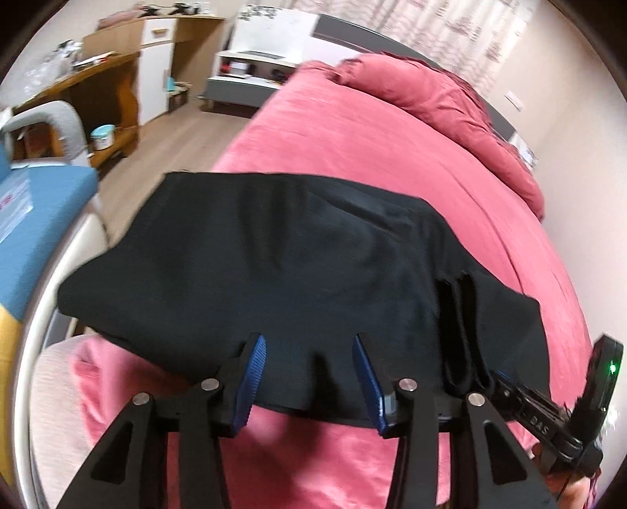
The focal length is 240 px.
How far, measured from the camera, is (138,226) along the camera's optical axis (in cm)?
16.7

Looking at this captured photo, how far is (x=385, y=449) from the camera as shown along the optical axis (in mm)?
137

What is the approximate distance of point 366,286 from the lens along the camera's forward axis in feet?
0.67

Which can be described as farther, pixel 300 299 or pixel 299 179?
pixel 299 179

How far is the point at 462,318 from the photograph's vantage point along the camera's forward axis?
20.0 centimetres

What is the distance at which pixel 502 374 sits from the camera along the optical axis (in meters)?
0.18

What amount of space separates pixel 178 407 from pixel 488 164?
58.16 inches

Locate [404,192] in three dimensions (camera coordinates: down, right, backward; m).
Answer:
(-0.126, 0.150, -0.346)

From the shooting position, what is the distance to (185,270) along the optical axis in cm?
16.1

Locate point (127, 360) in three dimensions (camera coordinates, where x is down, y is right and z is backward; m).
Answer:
(0.059, -0.120, -0.118)

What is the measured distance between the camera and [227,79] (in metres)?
1.07

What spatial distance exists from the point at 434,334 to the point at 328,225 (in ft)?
0.49

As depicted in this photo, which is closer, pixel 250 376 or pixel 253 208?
pixel 250 376

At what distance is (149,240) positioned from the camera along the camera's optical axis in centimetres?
16.3

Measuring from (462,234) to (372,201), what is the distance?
0.20 meters

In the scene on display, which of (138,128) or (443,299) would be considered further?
(138,128)

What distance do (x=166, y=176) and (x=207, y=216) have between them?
8.0 centimetres

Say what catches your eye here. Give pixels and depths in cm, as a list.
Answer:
- pillow [412,82]: 76.0 cm
